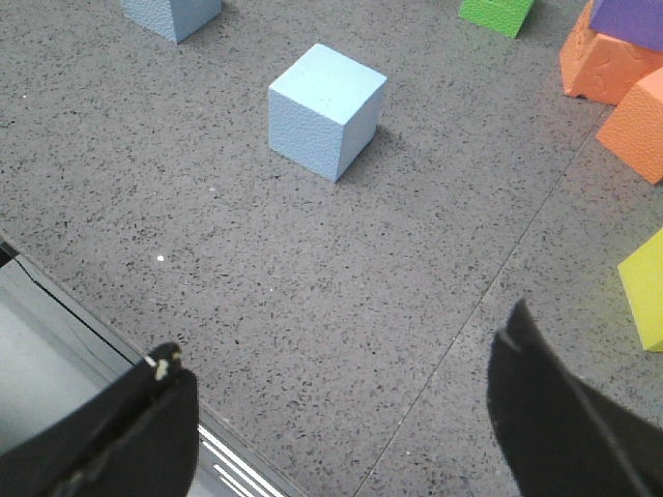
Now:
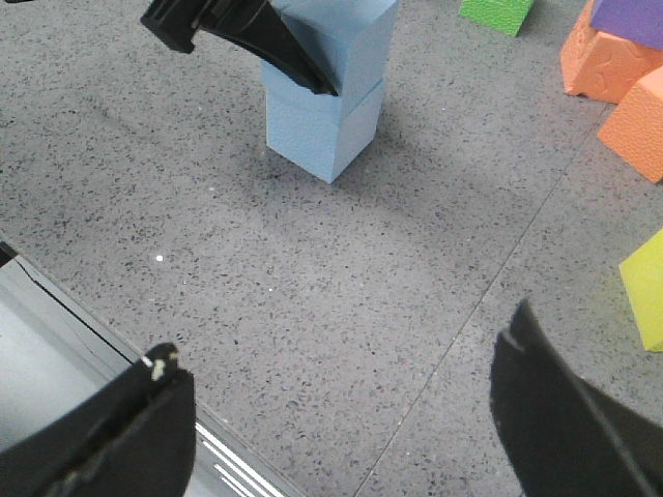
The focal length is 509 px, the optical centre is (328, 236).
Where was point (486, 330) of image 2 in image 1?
[486, 330]
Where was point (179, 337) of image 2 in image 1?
[180, 336]
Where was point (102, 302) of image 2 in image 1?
[103, 302]
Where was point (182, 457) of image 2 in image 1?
on the gripper
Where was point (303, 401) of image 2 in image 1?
[303, 400]
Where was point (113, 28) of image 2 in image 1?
[114, 29]
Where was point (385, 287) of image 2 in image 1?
[386, 287]
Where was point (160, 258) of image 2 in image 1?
[161, 258]
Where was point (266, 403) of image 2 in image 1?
[267, 402]
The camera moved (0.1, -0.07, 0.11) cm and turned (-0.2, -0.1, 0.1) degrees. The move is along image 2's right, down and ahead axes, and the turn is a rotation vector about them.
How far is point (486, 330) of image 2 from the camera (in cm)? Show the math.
Match in image 1: (486, 330)
Lens distortion: small
Without the rotation = (486, 330) rotated by (0.2, 0.1, -0.1) degrees = (487, 328)
Shift in y = 328 - 330 = -2 px, too small to triangulate
Depth ≈ 31.9 cm
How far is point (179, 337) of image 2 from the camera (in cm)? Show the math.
Match in image 1: (180, 336)
Lens distortion: small
Without the rotation = (180, 336) rotated by (0.2, 0.1, -0.1) degrees = (181, 334)
Shift in y = 334 - 337 = -3 px, too small to triangulate
Depth ≈ 29.8 cm
